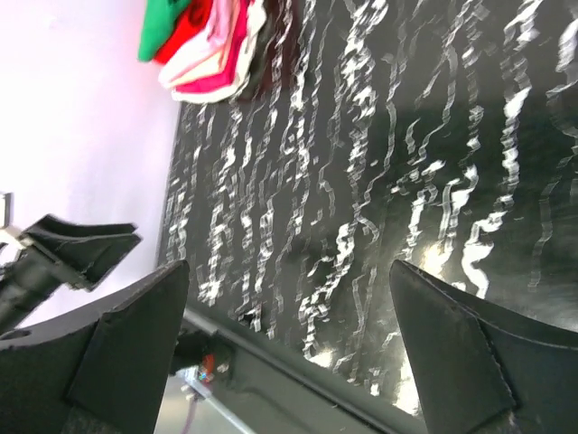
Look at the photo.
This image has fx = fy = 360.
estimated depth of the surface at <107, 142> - 79.6 cm
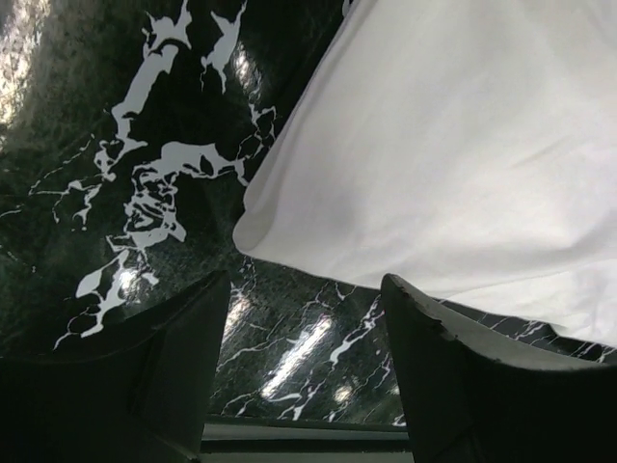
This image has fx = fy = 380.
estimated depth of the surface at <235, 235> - 15.8 cm
